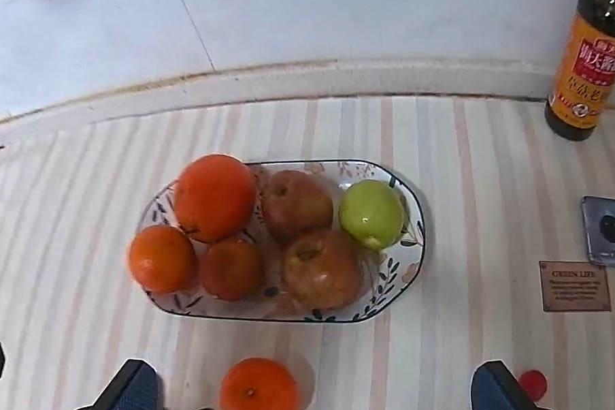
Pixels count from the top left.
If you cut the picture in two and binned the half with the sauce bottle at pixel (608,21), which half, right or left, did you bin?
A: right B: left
A
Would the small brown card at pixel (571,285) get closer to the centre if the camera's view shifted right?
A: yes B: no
A
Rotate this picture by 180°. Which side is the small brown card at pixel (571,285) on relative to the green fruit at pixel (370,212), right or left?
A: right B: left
B
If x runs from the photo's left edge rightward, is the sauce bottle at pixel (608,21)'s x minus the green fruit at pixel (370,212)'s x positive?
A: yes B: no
A
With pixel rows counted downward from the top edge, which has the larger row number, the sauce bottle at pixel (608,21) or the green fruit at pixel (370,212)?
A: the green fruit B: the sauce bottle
A
